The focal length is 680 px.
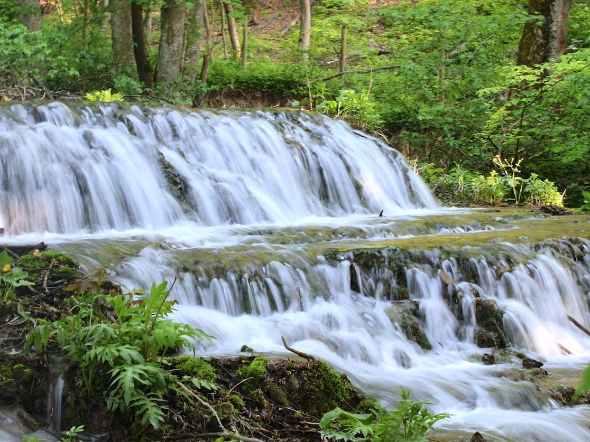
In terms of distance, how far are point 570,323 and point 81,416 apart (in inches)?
194

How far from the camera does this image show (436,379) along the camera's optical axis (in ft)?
16.7

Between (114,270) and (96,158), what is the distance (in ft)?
10.9

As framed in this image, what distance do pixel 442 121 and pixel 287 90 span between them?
12.1 ft

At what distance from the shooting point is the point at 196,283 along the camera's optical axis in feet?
19.1

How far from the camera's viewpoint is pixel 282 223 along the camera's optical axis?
30.2 ft

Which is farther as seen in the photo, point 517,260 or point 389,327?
point 517,260

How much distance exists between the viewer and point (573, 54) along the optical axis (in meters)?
12.4

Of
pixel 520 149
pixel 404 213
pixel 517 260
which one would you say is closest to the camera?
pixel 517 260

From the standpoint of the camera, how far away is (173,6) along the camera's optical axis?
42.5 ft

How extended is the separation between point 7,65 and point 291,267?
27.9ft

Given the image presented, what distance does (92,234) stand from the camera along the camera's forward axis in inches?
306

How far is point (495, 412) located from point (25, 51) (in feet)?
33.8

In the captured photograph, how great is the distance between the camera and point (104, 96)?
38.1ft

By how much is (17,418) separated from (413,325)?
3.34 metres

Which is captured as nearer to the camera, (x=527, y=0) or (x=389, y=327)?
(x=389, y=327)

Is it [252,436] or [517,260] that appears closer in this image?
[252,436]

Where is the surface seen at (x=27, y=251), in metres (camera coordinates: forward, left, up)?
(5.45, 2.17, -0.24)

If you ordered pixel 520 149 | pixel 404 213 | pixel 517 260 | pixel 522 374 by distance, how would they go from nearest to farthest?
pixel 522 374 → pixel 517 260 → pixel 404 213 → pixel 520 149

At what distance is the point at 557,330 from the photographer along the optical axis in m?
6.57

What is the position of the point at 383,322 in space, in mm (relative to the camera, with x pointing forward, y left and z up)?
(5817, -758, -870)

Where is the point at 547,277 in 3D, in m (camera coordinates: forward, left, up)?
(7.00, -2.59, -0.58)

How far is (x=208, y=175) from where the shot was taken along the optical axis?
948 cm
